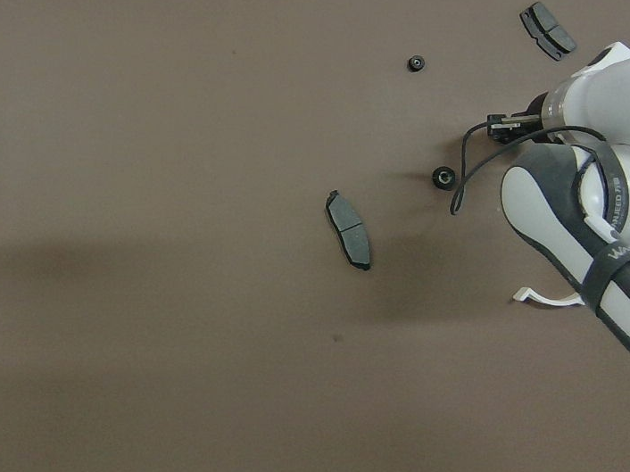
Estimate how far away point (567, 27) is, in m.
0.911
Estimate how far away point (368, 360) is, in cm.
84.7
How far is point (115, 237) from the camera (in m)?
0.861
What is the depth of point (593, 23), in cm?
91.9
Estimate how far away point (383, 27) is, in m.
0.914
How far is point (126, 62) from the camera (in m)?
0.900
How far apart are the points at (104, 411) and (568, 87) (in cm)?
70.1
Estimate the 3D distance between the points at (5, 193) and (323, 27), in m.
0.522
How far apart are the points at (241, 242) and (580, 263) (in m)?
0.444
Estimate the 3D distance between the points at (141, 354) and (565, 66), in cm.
74.0
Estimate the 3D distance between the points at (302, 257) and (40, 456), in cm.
44.5
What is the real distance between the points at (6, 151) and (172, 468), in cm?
49.8
